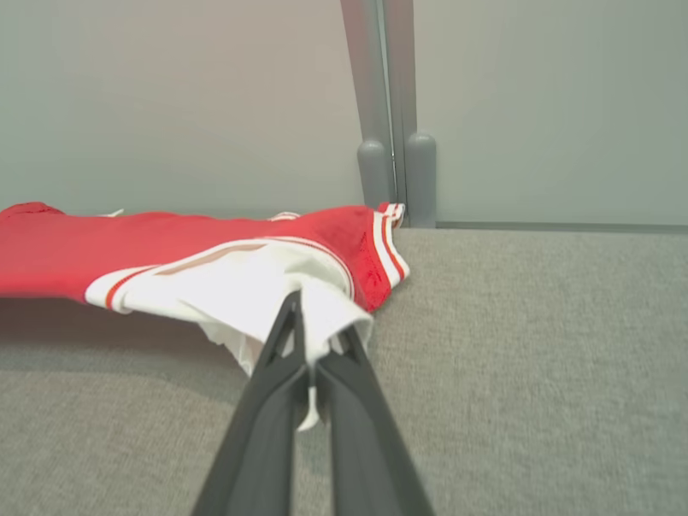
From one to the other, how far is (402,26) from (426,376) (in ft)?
1.161

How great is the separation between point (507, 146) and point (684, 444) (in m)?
0.374

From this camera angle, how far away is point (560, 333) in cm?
20.8

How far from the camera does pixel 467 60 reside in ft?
1.404

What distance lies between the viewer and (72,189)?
667 millimetres

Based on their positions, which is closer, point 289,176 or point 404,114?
point 404,114

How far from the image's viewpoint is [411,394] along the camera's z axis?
0.635ft

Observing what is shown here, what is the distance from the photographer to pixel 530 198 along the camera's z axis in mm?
528

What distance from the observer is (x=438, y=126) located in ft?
1.586

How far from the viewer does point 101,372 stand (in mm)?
221

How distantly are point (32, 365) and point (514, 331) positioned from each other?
0.274 meters

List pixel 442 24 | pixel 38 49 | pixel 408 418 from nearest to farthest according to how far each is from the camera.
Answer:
pixel 408 418
pixel 442 24
pixel 38 49

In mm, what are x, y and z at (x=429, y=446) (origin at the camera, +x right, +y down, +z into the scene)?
(35, 79, 177)

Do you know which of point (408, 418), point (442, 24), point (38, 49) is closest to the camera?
point (408, 418)

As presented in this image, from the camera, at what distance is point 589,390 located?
0.614 ft

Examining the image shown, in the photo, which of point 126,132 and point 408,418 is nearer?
point 408,418

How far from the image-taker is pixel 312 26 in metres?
0.428

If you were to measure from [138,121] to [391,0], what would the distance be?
1.190 ft

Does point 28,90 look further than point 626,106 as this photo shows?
Yes

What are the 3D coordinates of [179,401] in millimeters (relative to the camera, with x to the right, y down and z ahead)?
(-84, 74, 203)

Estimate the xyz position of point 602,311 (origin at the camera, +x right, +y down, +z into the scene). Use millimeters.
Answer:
(125, 26, 215)

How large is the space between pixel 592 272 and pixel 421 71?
11.55 inches

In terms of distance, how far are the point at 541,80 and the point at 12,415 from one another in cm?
50.9
